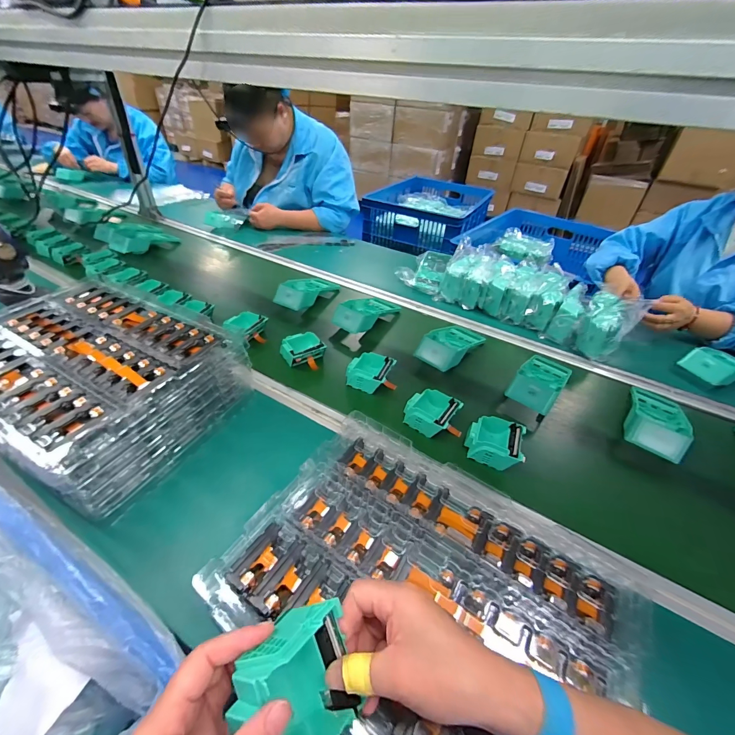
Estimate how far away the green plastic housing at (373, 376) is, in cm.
65.6
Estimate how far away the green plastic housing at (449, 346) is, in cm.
76.3
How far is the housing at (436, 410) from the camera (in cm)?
58.7
